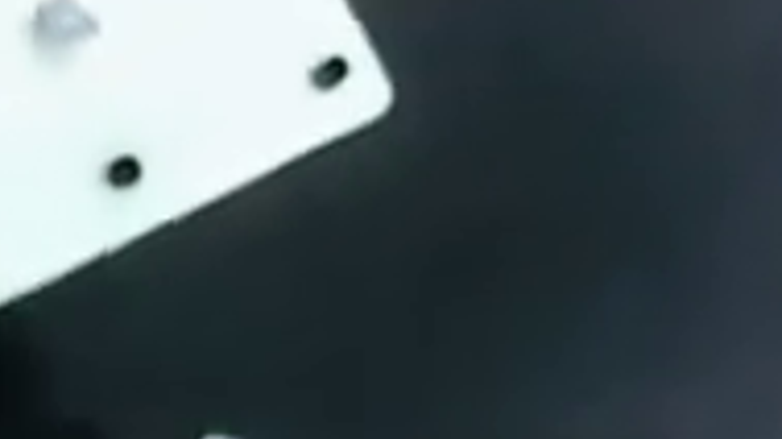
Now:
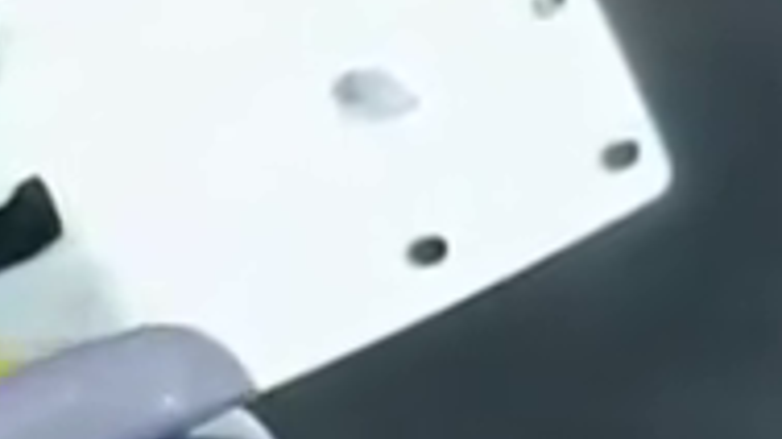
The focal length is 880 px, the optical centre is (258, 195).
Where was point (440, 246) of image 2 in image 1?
[133, 166]
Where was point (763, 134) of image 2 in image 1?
[500, 56]
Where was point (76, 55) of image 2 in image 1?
out of view
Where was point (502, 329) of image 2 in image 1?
[207, 252]
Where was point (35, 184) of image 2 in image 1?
out of view
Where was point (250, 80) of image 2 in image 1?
out of view
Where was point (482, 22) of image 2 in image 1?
out of view
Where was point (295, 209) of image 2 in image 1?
out of view
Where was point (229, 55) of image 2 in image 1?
out of view
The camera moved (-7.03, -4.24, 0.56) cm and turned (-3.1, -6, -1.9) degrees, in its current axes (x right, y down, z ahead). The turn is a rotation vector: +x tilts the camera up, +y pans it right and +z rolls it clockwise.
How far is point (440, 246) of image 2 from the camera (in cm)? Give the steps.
In image 1: (133, 166)
Lens distortion: small
Without the rotation = (133, 166) rotated by (3.1, 6, 1.9) degrees = (228, 116)
Parallax in x = 228 - 440 = -212 px
Pixels from centre = 228 - 258 = -30 px
Depth = (focal length × move right - pixels from centre × move ahead) / parallax = (880 × (-7.03) - (-30) × 0.56) / (-212) = (-6186.4 - (-16.8)) / (-212) = -6169.6 / (-212) = 29.1 cm
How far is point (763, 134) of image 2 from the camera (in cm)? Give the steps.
In image 1: (500, 56)
Lens distortion: too large to triangulate
Estimated depth ≈ 30.2 cm
